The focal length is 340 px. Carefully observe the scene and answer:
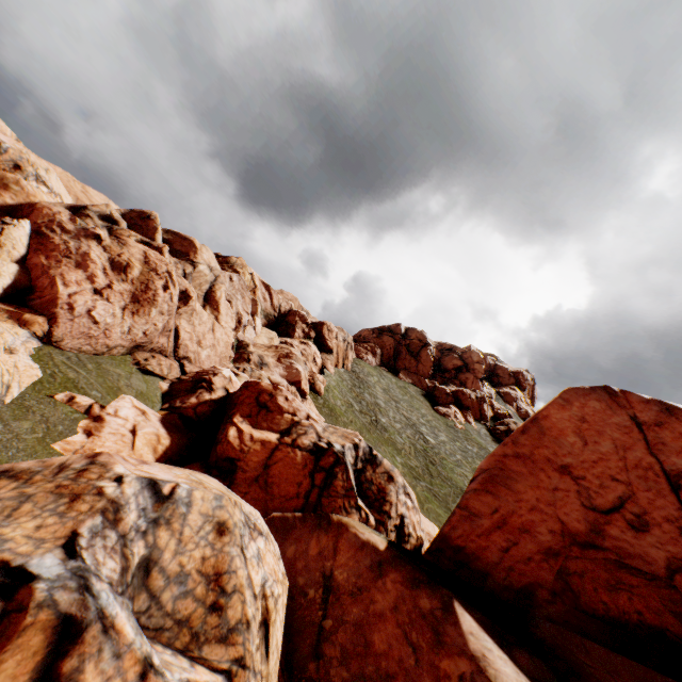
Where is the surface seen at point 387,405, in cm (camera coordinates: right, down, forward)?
(642, 893, 4722)

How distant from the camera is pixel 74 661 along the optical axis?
4.27m

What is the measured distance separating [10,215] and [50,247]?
127 inches

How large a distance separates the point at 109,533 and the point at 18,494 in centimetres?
159

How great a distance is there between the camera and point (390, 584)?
33.2 feet

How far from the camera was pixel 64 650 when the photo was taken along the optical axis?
4262 mm

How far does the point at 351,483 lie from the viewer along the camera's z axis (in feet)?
48.6

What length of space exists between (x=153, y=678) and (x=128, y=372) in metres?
13.4

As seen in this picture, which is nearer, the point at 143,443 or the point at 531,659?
the point at 531,659

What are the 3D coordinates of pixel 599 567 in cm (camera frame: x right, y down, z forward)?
(1005, 881, 1327)

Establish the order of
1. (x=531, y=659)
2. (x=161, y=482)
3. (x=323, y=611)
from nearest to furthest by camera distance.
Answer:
1. (x=161, y=482)
2. (x=531, y=659)
3. (x=323, y=611)

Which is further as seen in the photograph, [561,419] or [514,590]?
[561,419]

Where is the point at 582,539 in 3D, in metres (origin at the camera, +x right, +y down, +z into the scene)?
(9.90, 8.15, 13.99)

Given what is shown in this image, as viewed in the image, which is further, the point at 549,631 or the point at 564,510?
the point at 564,510

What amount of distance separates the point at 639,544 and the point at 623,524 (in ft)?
2.40

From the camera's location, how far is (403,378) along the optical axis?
63.3 meters

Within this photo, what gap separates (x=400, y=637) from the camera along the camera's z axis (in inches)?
360

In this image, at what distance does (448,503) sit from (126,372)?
97.0 feet

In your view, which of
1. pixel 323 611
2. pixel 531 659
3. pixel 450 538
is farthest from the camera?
pixel 450 538

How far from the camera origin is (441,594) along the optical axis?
31.4 ft

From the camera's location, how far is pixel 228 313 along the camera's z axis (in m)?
25.4

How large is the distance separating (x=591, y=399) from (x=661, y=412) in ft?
9.17

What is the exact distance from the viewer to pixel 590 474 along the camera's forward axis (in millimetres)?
15109
